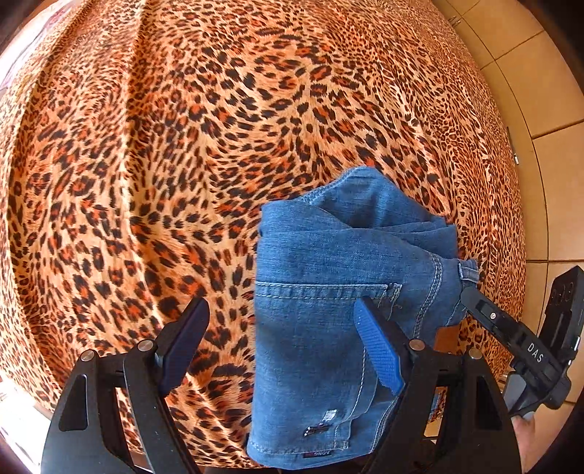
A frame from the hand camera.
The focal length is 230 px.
Query: How much depth separates the surface at (430, 321) from the surface at (401, 94)?
Result: 5.7 cm
Query: What distance is the surface at (358, 394) from the camera at?
Result: 12.3 cm
Query: How distant is the surface at (184, 400) from the surface at (358, 394)?
Result: 13.8 cm
Query: How far is the surface at (451, 108) from me, looking through this camera?
Result: 22.1 cm
Query: camera to the surface at (451, 301) distance pls
Result: 13.6 cm
Query: dist the surface at (210, 172) to the surface at (430, 321)?
Result: 20.3 cm
Query: depth from camera for the surface at (184, 400)
Result: 14.1 cm
Query: Judging from the image, how far is the surface at (451, 108) from the surface at (401, 94)?
Result: 11.8 cm
